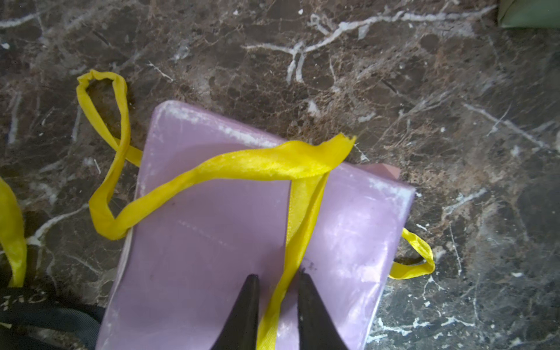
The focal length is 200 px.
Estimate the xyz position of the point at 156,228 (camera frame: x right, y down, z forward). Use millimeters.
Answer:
(-58, 24, 94)

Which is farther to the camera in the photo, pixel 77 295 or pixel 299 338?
pixel 77 295

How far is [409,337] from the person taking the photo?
0.585 ft

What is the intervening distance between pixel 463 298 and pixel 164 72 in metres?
0.324

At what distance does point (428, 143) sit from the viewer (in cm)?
17.1

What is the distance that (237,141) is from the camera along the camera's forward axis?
0.301 ft

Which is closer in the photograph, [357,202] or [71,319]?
[357,202]

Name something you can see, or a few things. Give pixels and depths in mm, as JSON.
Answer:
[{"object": "lilac gift box", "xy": [212, 242], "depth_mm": 95}]

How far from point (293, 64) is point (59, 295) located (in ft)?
0.914

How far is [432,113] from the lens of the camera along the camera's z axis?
6.71 inches

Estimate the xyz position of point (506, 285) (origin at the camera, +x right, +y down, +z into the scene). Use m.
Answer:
(0.209, 0.094, 0.178)

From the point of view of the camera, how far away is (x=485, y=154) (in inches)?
6.79

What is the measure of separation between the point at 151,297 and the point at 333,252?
92mm

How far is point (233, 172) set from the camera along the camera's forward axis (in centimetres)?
8.8

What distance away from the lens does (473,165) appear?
0.173 metres

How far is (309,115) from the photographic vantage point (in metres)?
0.169

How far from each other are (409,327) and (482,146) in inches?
6.49

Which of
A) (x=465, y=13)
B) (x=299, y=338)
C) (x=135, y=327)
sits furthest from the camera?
(x=465, y=13)
